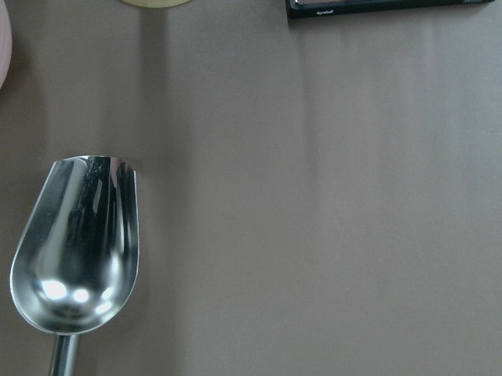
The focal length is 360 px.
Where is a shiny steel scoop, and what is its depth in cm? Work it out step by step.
Position in the image: (78, 251)
Edges: (49, 332), (118, 159)
Span in pixels = sqrt((118 - 49)**2 + (332 - 159)**2) = 186 px
True span ~ 14.6 cm
Depth = focal length * true span / span in pixels = 360 * 14.6 / 186 = 28.3 cm
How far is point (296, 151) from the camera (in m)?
0.340
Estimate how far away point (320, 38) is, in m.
0.347
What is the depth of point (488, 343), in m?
0.340
